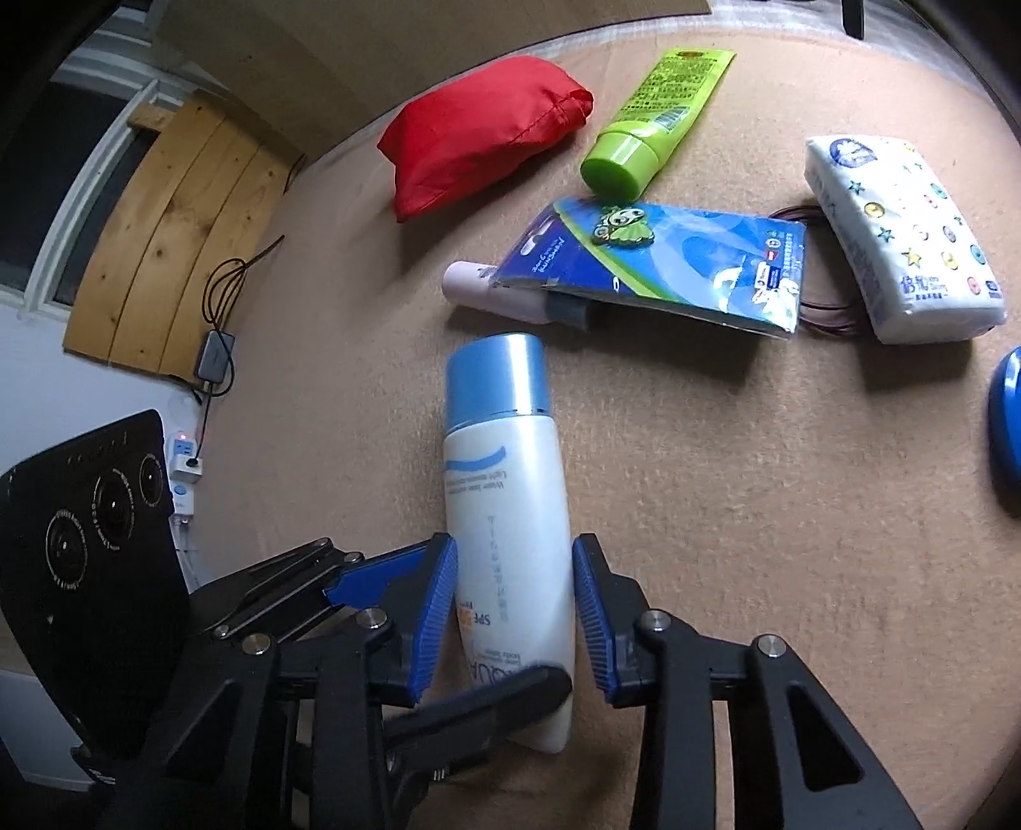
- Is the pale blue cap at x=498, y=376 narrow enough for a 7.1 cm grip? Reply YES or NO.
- YES.
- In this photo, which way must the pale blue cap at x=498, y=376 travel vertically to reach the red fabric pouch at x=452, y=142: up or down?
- Up.
